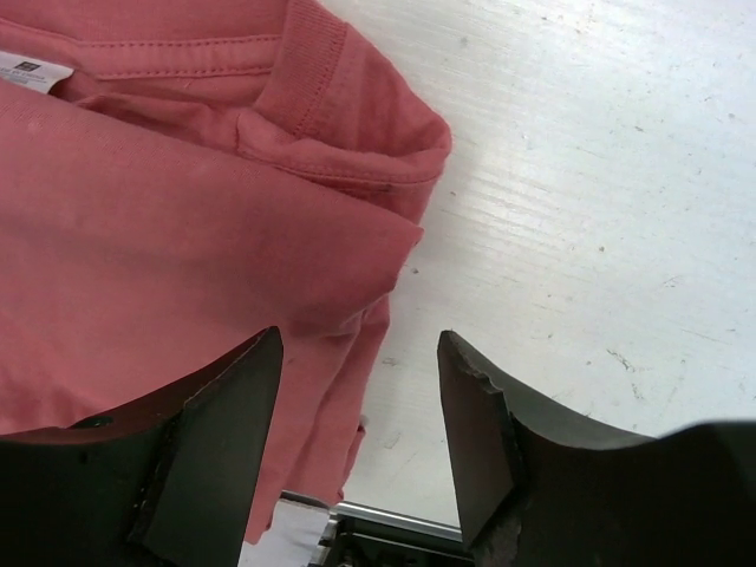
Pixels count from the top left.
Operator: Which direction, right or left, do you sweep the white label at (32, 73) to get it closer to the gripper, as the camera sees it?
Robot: Right.
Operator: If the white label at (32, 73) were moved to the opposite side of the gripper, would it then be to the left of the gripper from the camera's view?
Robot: No.
